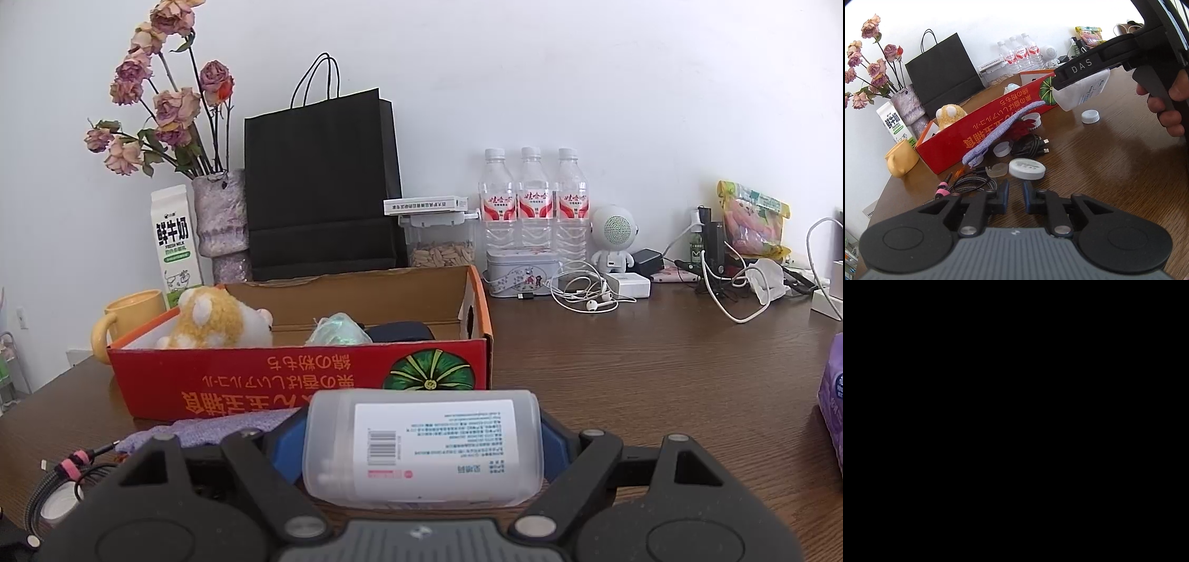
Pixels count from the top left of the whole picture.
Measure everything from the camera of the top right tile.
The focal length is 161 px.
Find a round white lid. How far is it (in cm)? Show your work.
Pixel: (1026, 169)
Edges: (1008, 166), (1045, 172)
Span in the image = √((1045 − 1008)² + (172 − 166)²) = 37 px
Physical span ≈ 3.8 cm
Distance = focal length × physical span ÷ span in the image = 161 × 3.8 ÷ 37 = 16.5 cm
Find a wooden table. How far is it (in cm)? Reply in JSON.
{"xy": [1103, 161], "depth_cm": 15.9}
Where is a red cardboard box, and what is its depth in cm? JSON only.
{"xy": [982, 129], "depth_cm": 29.0}
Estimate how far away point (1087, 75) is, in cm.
12.0
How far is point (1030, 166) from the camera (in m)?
0.17
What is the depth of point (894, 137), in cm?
49.4
